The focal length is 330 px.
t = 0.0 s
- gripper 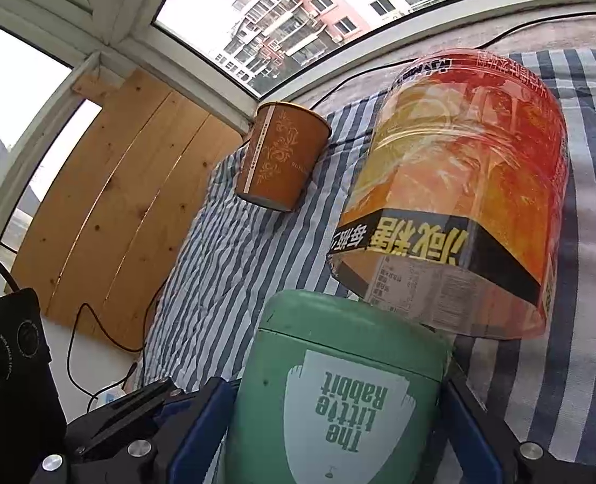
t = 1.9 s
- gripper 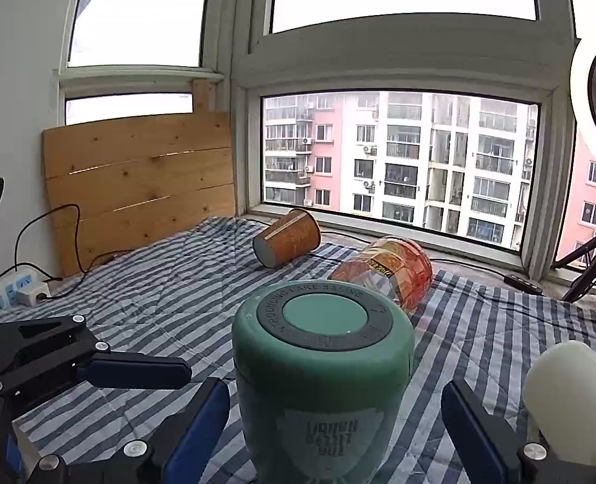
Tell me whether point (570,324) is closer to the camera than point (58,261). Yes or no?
Yes
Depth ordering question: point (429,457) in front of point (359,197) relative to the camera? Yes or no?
Yes
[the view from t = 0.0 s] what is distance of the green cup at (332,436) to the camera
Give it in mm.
Roughly 81 millimetres
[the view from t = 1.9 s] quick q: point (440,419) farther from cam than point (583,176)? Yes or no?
No
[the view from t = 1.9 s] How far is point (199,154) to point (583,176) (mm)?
Roughly 762 millimetres
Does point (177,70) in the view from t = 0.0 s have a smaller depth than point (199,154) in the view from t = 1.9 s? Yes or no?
Yes
